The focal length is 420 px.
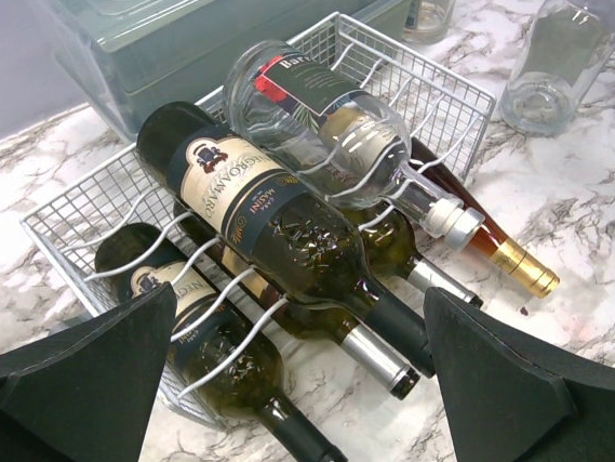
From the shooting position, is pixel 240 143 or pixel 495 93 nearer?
pixel 240 143

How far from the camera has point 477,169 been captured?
0.525 m

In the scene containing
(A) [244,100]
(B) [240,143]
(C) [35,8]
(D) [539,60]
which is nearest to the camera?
(B) [240,143]

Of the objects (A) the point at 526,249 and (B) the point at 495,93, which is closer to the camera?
(A) the point at 526,249

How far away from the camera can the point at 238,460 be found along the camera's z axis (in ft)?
1.206

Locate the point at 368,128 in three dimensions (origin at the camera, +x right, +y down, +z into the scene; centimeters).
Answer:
(4.6, -7.7, 31.9)

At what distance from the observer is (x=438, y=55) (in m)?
0.646

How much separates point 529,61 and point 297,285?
0.416m

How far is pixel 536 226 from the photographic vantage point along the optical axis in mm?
477

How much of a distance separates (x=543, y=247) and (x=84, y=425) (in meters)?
0.485

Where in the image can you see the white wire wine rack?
(88, 206)

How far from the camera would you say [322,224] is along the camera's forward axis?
0.965ft

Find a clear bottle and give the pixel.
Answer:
(325, 118)

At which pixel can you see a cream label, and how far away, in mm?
(226, 177), 311 mm

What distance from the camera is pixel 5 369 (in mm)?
77

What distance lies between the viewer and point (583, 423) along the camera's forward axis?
6.0cm

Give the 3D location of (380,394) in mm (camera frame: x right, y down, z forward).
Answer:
(69, 153, 391)

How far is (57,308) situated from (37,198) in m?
0.166

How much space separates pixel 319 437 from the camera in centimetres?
32.6

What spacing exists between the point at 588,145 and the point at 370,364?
1.389 feet
